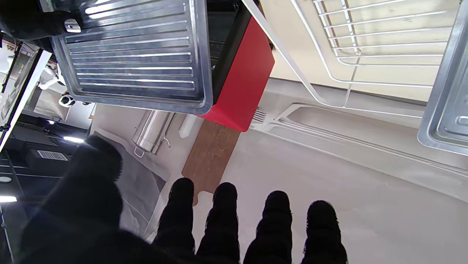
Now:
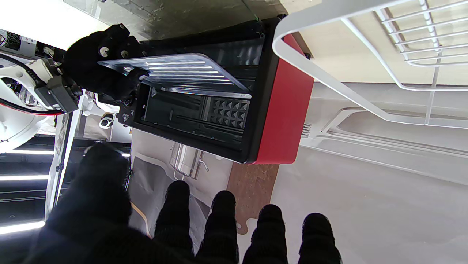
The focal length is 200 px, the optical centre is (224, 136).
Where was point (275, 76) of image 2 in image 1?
[241, 39]
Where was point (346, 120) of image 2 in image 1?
[294, 112]
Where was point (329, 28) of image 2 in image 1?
[286, 21]
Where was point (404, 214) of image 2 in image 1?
[325, 189]
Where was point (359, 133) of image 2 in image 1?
[302, 123]
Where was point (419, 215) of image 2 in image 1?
[336, 190]
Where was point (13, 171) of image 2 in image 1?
out of view
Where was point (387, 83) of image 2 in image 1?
[327, 85]
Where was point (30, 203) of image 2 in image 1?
out of view
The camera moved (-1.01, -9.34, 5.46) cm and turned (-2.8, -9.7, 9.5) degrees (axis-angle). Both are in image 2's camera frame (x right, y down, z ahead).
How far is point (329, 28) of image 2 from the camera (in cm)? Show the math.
Match in image 1: (286, 21)
Lens distortion: small
Without the rotation = (286, 21) rotated by (2.8, 9.7, -9.5) degrees = (305, -13)
Shift in y = -13 - 28 = -41 px
Pixels from centre = -13 - 136 = -149 px
Depth = (focal length * move down - pixels from centre * move ahead) / shift = (200 * (-9.34) - (-149) * 5.46) / (-41) = (-1868 - (-813.54)) / (-41) = -1054.46 / (-41) = 25.7 cm
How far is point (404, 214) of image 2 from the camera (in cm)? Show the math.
Match in image 1: (325, 189)
Lens distortion: small
Without the rotation = (325, 189) rotated by (2.8, 9.7, -9.5) degrees = (378, 162)
Shift in y = 162 - 214 = -52 px
Pixels from centre = 162 - 136 = 26 px
Depth = (focal length * move down - pixels from centre * move ahead) / shift = (200 * (-9.34) - 26 * 5.46) / (-52) = (-1868 - 141.96) / (-52) = -2009.96 / (-52) = 38.7 cm
